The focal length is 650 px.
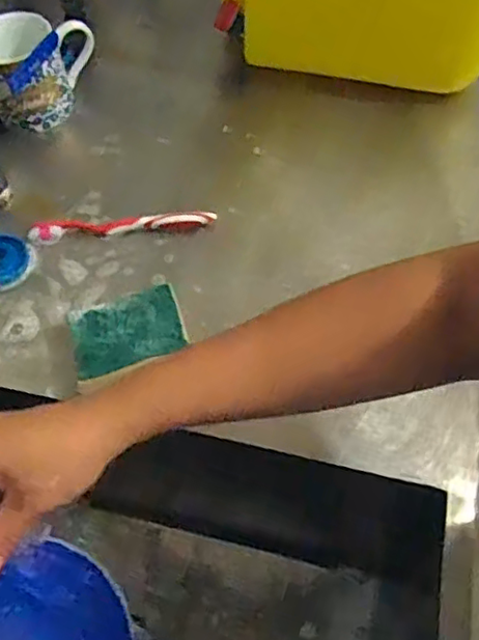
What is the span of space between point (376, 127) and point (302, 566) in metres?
0.524

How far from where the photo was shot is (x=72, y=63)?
0.724 meters

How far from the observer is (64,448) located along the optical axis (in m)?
0.363

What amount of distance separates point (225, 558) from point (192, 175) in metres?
0.467

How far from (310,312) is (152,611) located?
0.573 m

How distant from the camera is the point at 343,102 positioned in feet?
2.347

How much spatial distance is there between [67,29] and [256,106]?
22.3 centimetres

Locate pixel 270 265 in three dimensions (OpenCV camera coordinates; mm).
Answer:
(30, -54, 629)

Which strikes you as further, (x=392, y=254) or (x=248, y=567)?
(x=248, y=567)

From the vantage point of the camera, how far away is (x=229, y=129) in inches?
27.97

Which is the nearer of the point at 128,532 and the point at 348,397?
the point at 348,397

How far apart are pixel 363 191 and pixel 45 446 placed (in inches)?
17.56

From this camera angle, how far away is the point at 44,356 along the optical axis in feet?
1.915

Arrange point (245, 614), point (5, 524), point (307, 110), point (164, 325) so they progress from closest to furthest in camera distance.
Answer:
point (5, 524), point (164, 325), point (307, 110), point (245, 614)

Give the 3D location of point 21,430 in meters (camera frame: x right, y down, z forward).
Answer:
(-0.124, 0.063, 0.372)

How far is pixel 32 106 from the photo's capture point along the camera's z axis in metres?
0.689

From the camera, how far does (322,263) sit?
621 mm

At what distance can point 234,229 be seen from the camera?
64.8 cm

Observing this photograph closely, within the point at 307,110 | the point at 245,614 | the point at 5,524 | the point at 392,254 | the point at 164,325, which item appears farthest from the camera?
the point at 245,614

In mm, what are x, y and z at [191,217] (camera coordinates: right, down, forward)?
(-48, -102, 637)

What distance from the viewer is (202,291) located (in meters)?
0.606

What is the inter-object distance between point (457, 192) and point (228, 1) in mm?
345

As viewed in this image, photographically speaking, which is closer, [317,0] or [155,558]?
[317,0]
